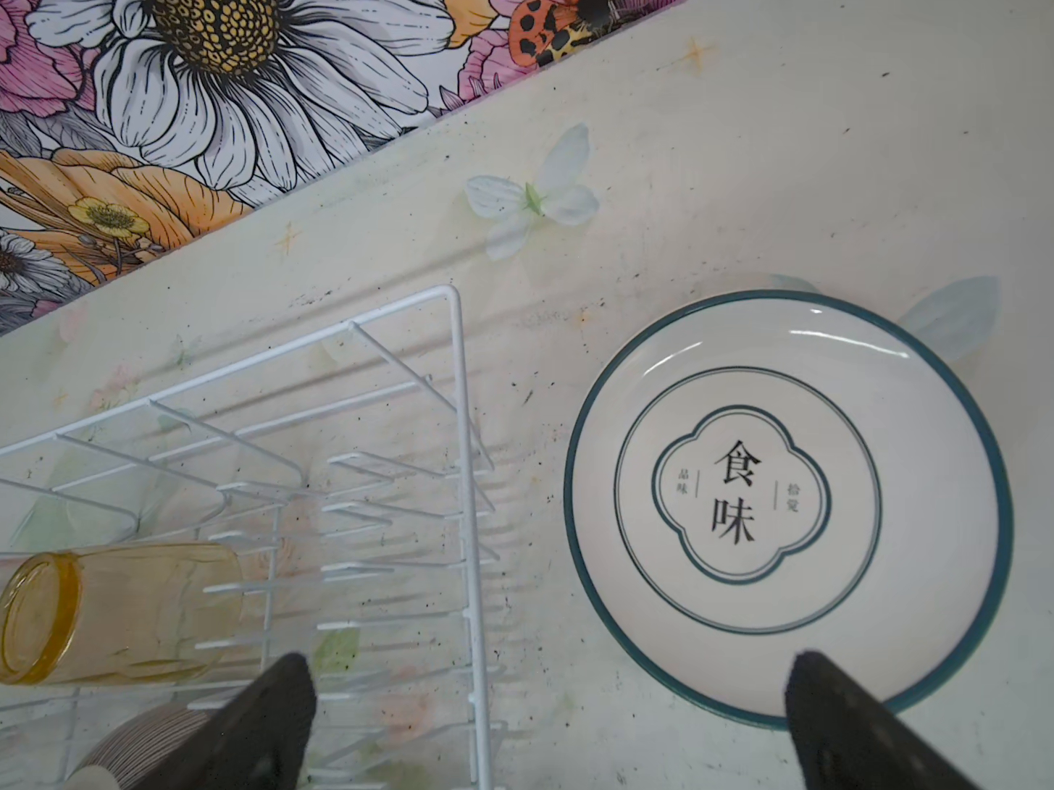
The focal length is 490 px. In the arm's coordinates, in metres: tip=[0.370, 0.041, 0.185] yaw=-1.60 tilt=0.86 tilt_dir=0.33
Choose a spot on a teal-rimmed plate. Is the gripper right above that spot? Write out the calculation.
Teal-rimmed plate: at (791, 506)
Going straight down, the gripper lands at: (669, 619)
Gap right in the image ≈ 0.060 m
Gap up in the image ≈ 0.047 m
Image right, in the arm's axes = (cos(yaw), sin(yaw)) = (cos(-1.60), sin(-1.60)) = (-0.029, -1.000)
Image up, in the arm's axes = (-sin(yaw), cos(yaw)) = (1.000, -0.029)
Move = gap right × image right + gap up × image up = 0.060 × (-0.029, -1.000) + 0.047 × (1.000, -0.029) = (0.045, -0.061) m
New position = tip + move = (0.370, 0.041) + (0.045, -0.061) = (0.415, -0.020) m
Length of the move = √(0.045² + (-0.061)²) = 0.076 m
Lined up (within 0.02 m)? 0.076 ≥ 0.02, so no
